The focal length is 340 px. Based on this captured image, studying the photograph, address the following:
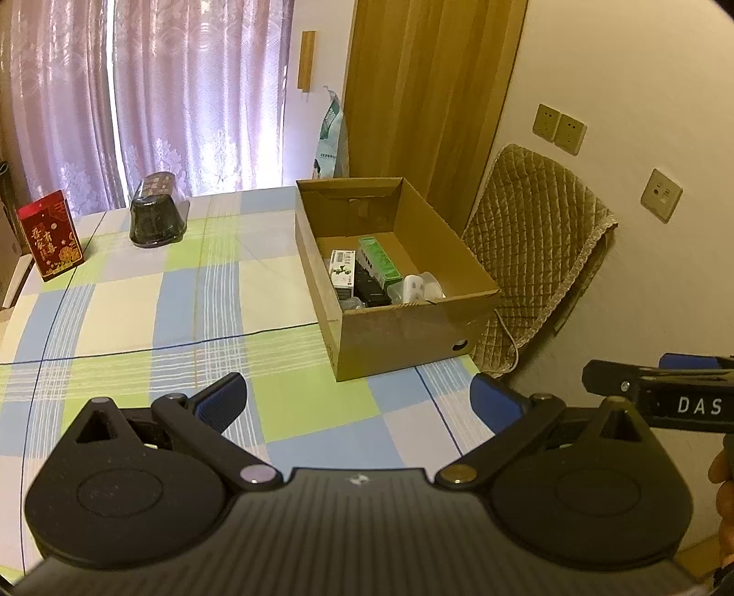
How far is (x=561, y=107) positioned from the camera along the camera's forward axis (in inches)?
26.61

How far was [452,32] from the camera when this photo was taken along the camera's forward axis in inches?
26.04

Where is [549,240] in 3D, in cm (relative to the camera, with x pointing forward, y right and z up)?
(74.8, 47.1, 12.7)

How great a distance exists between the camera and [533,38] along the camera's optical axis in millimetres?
668

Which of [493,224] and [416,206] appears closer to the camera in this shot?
[416,206]

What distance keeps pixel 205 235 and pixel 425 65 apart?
66.3cm

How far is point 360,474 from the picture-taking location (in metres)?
0.061

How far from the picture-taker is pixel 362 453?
366 millimetres

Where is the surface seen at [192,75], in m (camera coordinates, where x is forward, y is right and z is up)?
(1.147, -0.729, 0.948)

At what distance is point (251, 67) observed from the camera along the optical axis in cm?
120.5

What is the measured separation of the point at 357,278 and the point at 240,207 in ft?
1.212

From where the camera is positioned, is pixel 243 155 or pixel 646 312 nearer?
pixel 646 312

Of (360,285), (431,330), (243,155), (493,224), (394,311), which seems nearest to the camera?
(394,311)

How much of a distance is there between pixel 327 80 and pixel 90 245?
2.410 ft

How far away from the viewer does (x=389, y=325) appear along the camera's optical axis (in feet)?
1.271

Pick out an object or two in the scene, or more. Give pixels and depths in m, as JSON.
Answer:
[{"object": "cardboard box", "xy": [395, 275], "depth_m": 0.525}]

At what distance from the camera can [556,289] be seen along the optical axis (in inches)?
28.73

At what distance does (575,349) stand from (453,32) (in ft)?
2.927
